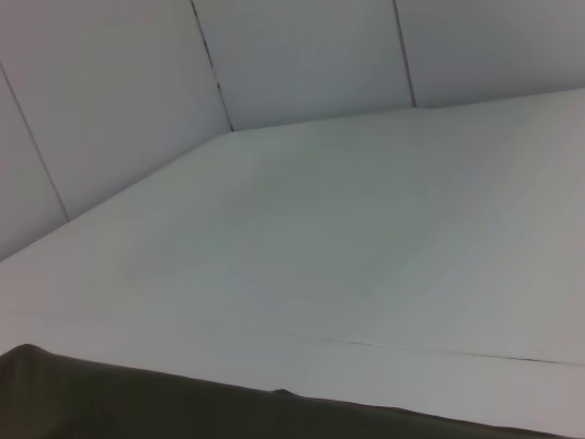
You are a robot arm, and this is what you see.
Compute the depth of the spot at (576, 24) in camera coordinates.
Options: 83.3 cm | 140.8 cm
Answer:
83.3 cm
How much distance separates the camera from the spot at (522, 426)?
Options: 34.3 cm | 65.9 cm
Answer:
34.3 cm
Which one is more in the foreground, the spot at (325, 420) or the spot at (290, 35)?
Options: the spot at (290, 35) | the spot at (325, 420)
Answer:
the spot at (325, 420)
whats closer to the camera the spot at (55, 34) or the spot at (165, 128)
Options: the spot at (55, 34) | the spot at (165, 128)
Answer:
the spot at (55, 34)
